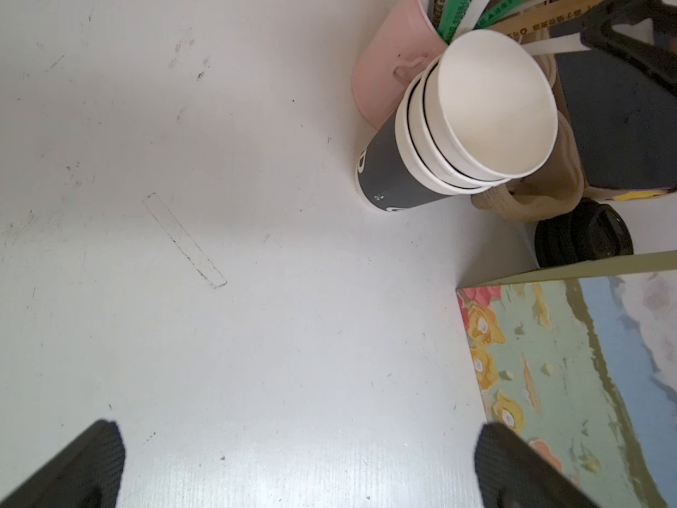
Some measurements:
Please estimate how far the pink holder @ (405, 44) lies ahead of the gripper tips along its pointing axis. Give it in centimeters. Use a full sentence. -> In the gripper's forward direction, the gap from the tips to the pink holder @ (405, 44) measures 24.5 centimeters.
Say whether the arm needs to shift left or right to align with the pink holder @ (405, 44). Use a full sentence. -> To line up with the pink holder @ (405, 44), the gripper must shift right.
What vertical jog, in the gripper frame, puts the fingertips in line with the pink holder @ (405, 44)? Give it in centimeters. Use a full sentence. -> In the gripper frame, the vertical correction needed to align with the pink holder @ (405, 44) is 8.5 centimeters up.
